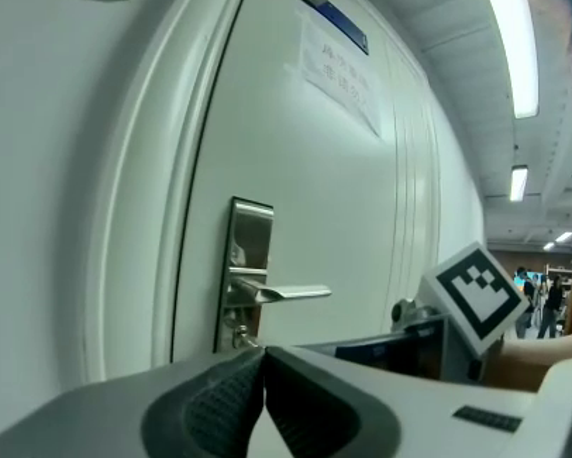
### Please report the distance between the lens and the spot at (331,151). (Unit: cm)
It's roughly 42.9 centimeters from the lens.

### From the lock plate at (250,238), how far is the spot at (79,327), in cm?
They're about 24.4 centimeters apart.

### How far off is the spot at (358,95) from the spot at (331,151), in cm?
That's roughly 22.9 centimeters.

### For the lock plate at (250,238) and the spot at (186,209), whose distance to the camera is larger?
The lock plate at (250,238) is further away.

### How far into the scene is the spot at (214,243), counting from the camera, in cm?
It's about 27.7 centimeters away.

